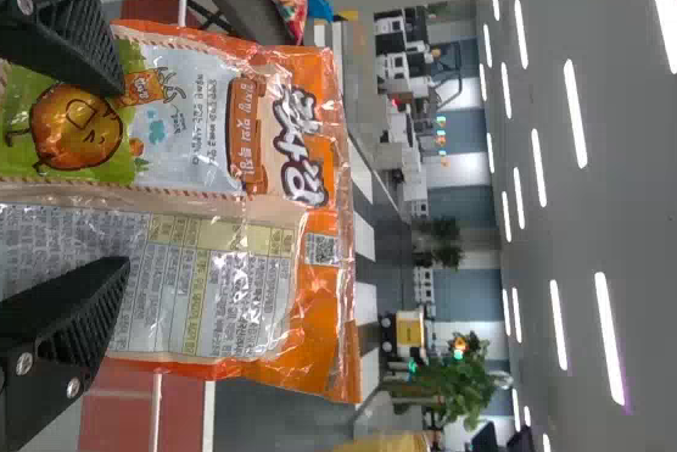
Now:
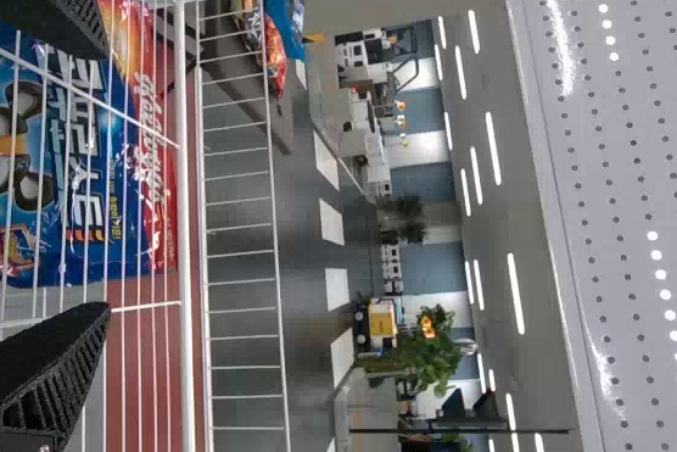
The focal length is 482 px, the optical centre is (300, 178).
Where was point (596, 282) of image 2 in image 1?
out of view
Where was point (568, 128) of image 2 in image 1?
out of view
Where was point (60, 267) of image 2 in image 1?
out of view
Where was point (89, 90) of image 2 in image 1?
out of view
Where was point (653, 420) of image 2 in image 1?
out of view
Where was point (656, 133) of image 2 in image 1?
out of view
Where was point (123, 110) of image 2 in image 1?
out of view
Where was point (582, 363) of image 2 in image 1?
out of view
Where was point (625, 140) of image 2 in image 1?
out of view
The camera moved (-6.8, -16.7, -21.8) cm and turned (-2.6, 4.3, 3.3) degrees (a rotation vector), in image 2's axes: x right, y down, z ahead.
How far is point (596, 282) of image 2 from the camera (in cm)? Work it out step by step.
Match in image 1: out of view, so can't triangulate
Estimated depth ≈ 39.9 cm
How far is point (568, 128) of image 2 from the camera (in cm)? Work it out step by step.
Match in image 1: out of view, so can't triangulate
Estimated depth ≈ 42.4 cm
